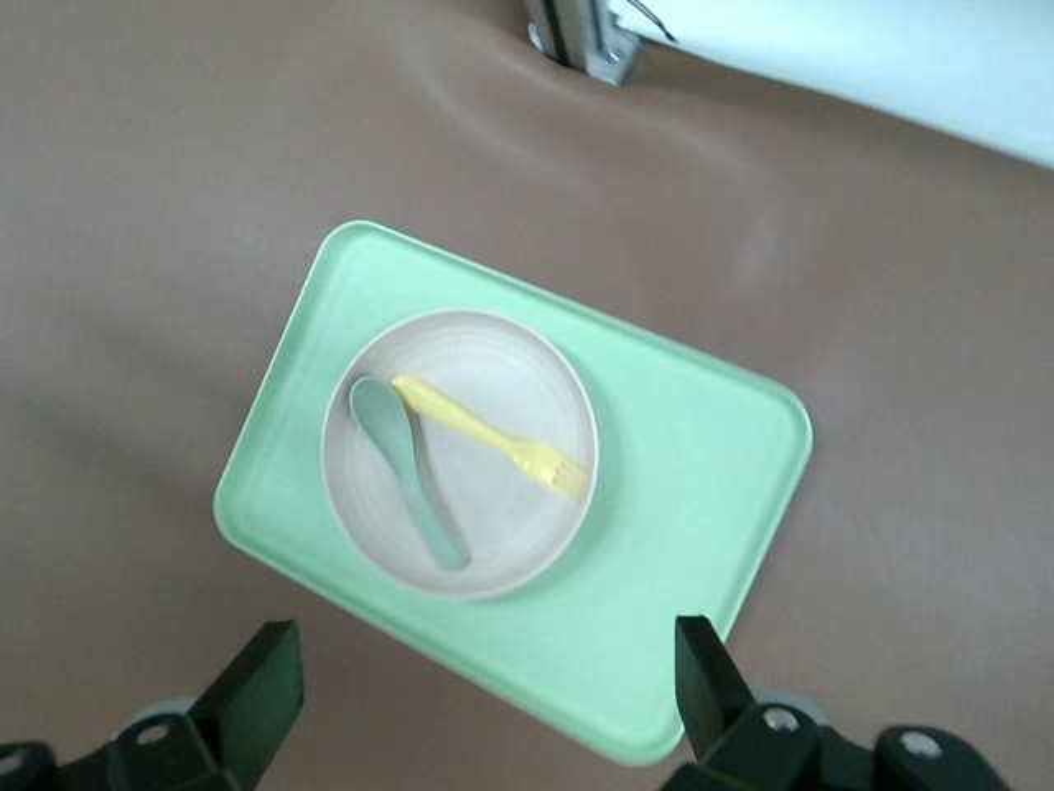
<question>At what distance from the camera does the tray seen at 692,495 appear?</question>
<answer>422 mm</answer>
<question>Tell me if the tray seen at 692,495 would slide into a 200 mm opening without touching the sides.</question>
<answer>no</answer>
